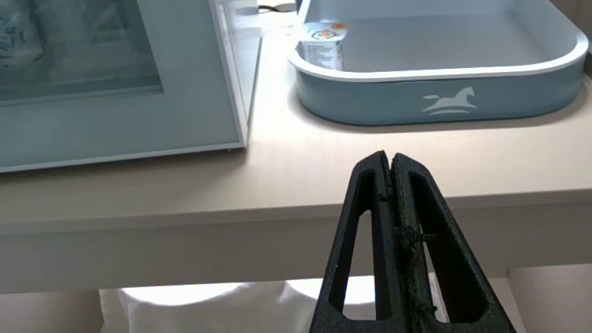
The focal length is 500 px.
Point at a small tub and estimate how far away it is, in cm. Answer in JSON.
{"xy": [464, 50], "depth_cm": 69.3}
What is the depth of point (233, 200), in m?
0.446
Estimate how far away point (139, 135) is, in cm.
47.4
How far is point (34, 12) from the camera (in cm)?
40.5
